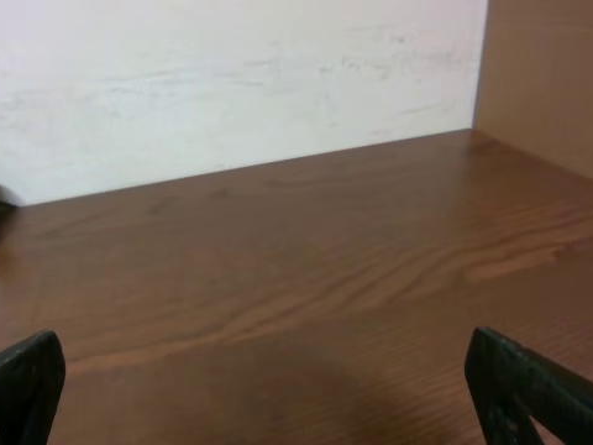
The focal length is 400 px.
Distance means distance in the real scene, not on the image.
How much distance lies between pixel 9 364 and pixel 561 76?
63.2 cm

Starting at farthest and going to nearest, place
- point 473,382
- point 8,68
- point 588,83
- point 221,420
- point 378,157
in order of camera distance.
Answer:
1. point 378,157
2. point 588,83
3. point 8,68
4. point 221,420
5. point 473,382

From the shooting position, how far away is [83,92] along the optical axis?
48.2 cm

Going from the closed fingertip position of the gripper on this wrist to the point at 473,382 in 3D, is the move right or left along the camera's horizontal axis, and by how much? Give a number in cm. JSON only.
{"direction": "right", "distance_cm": 5.1}

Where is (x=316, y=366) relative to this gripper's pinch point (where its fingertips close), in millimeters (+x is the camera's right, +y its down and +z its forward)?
(23, 70, 200)

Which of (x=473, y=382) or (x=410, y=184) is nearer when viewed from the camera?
(x=473, y=382)

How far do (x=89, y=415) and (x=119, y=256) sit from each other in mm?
195

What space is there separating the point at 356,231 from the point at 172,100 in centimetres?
29.8

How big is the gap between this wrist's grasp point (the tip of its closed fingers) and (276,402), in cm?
19.6

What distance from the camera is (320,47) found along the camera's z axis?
54.9cm

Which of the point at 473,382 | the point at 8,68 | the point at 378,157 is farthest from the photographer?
the point at 378,157

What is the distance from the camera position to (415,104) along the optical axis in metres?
0.636

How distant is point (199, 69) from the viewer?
51.4 cm

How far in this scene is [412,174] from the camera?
561 millimetres

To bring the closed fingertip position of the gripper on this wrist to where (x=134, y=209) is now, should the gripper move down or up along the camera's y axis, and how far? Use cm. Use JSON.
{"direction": "up", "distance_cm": 5.1}

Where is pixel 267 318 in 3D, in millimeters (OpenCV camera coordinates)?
(-25, 81, 338)

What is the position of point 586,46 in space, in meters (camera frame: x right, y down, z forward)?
(0.333, -0.204, 0.492)

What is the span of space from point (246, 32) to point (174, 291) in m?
0.343

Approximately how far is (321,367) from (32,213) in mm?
456

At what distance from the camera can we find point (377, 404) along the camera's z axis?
268mm

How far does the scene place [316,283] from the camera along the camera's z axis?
37.4cm

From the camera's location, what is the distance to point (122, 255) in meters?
0.425

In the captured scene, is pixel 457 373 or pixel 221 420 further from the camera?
pixel 457 373

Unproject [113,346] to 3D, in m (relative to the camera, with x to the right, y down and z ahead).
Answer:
(-0.150, 0.101, 0.314)

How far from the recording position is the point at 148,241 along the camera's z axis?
1.460ft

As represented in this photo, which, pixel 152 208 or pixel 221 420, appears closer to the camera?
pixel 221 420

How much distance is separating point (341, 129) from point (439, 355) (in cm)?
40.0
